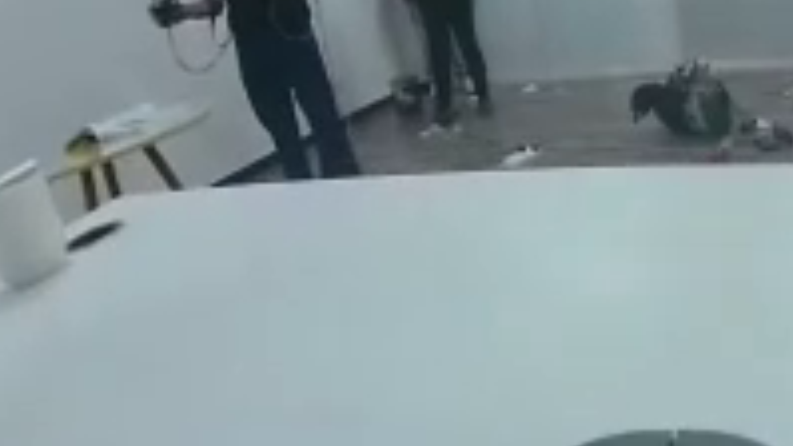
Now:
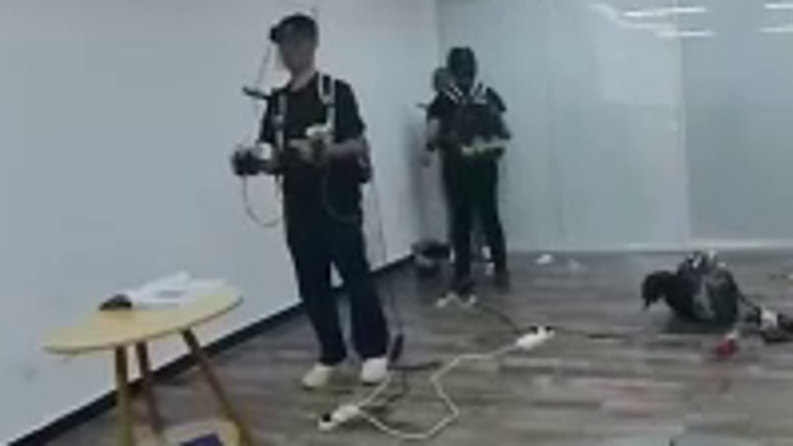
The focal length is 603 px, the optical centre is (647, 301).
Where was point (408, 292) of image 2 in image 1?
[388, 129]
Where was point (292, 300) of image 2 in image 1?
[261, 146]
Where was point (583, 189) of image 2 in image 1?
[566, 12]
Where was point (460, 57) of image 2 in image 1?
out of view
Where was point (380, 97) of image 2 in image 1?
out of view
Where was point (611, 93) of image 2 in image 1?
out of view
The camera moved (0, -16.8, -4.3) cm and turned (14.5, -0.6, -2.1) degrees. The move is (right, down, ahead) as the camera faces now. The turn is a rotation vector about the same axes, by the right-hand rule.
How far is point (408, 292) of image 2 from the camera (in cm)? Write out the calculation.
Same point in image 1: (388, 129)
Lens distortion: too large to triangulate
Estimated depth: about 391.3 cm
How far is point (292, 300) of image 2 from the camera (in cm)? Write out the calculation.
Same point in image 1: (261, 146)
Lens distortion: too large to triangulate
Estimated depth: about 346.4 cm
